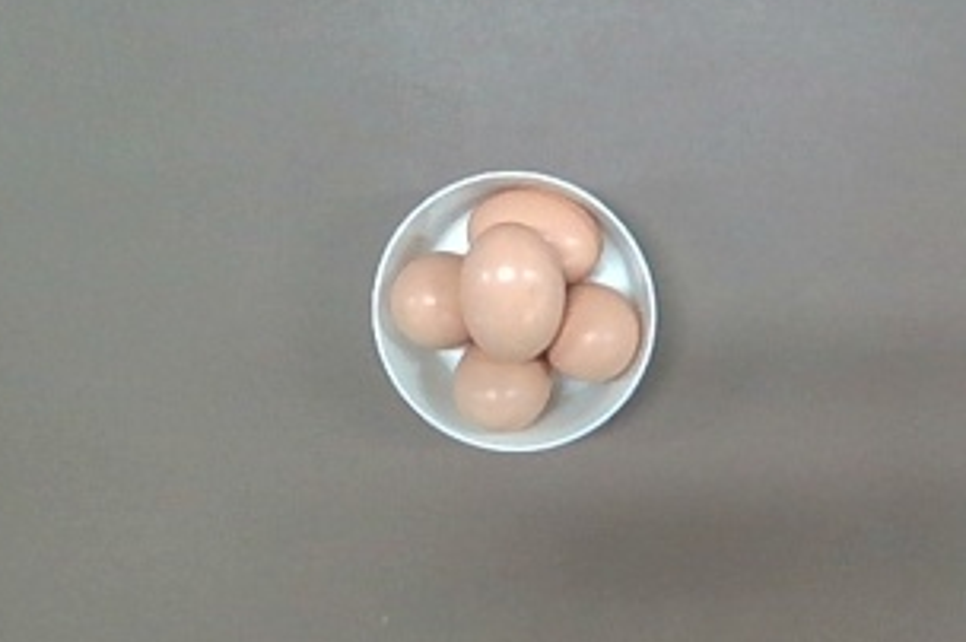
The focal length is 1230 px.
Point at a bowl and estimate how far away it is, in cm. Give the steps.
Location: (421, 395)
Edge pixels: (370, 313), (659, 313)
Size in pixels = 659 − 370 = 289 px
Real size ≈ 12.3 cm
Distance = focal length × real size ÷ size in pixels = 1230 × 12.3 ÷ 289 = 52.3 cm
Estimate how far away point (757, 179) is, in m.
0.55
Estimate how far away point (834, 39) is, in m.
0.54
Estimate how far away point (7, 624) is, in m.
0.59
